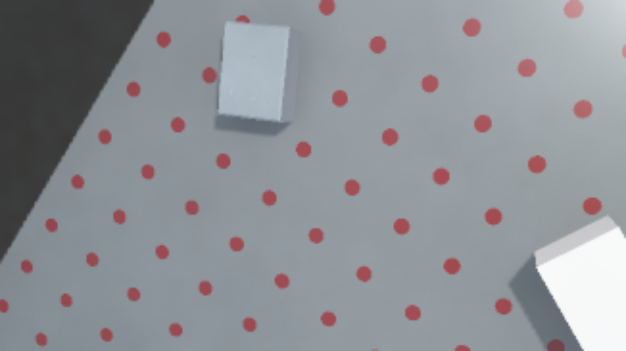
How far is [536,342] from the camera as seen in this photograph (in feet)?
1.219

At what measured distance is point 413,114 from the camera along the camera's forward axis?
0.380 metres

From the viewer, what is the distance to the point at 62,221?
0.443 m

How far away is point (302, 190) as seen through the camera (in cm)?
40.0

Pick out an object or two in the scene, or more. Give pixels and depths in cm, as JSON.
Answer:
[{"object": "block", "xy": [258, 71], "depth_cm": 37.5}]

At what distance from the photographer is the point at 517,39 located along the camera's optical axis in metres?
0.363

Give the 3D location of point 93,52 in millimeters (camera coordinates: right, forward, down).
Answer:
(-249, 829, -138)

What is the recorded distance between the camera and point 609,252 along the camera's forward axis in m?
0.321

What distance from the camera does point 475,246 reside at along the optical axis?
1.235ft

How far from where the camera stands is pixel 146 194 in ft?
1.397
